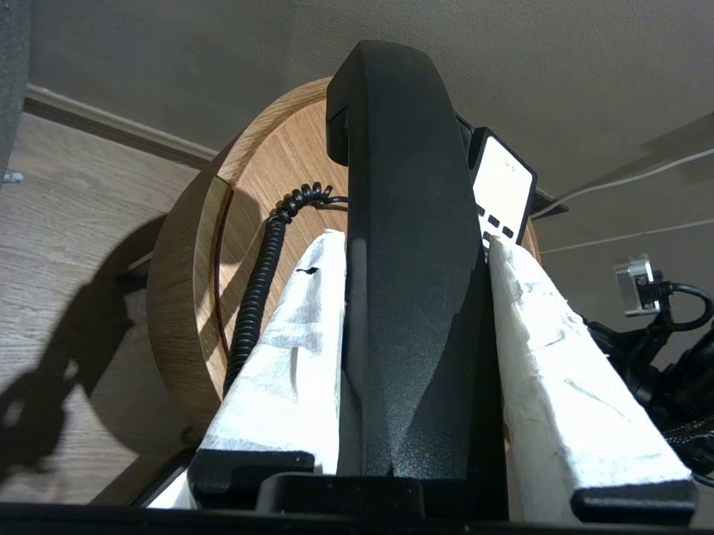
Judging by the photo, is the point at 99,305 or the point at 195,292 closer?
the point at 195,292

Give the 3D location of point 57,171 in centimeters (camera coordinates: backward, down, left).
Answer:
(-80.0, -15.5, 48.0)

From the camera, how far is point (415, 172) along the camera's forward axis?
4.96 inches

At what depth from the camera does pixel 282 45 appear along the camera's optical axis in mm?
570

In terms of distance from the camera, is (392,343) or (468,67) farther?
(468,67)

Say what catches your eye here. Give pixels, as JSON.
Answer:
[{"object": "phone handset", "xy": [406, 260]}]

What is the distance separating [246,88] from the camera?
66.3cm

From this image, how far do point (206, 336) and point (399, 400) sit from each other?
26.7cm

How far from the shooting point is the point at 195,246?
1.118ft

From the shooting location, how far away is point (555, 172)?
0.803 metres

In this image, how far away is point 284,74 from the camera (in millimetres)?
626

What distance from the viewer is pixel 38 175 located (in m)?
0.786

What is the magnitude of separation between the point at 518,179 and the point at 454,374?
0.423 metres

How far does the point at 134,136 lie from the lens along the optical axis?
2.729 ft

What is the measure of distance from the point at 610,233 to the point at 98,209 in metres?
1.021

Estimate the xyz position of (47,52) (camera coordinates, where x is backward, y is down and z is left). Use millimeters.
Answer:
(-638, -275, 394)

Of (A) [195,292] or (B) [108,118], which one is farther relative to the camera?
(B) [108,118]

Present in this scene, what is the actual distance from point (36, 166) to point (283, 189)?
59.8 centimetres
